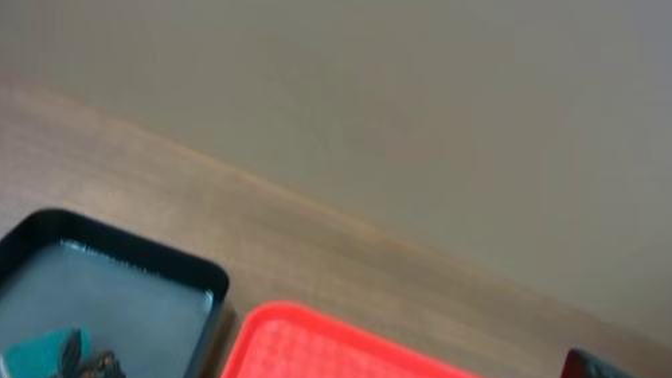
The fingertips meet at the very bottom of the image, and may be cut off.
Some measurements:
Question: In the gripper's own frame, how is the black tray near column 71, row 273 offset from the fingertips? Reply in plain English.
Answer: You'd move 9.7 inches to the left, 5.7 inches down and 10.2 inches forward.

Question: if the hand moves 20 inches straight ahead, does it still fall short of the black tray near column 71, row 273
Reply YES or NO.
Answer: NO

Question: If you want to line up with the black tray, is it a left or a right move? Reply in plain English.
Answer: Left!

